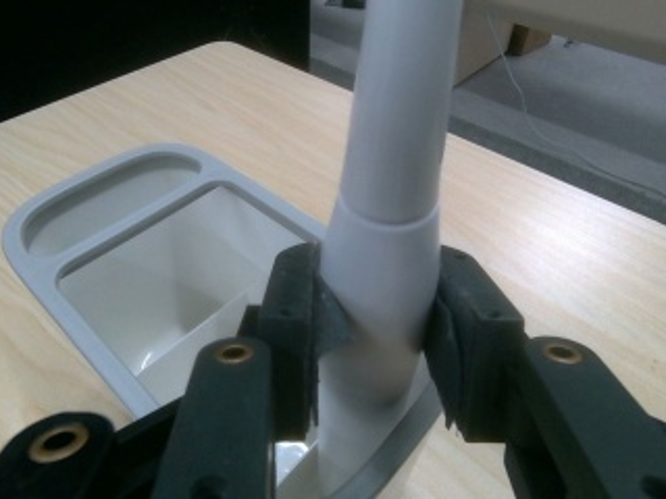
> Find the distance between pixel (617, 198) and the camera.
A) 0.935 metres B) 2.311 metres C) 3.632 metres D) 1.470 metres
D
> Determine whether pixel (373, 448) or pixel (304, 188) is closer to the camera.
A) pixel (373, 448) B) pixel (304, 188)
A
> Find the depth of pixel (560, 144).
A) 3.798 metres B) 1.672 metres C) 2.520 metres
B
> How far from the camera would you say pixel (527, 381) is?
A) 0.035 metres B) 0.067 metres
B
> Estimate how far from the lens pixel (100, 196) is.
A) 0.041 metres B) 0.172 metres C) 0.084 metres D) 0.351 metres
B
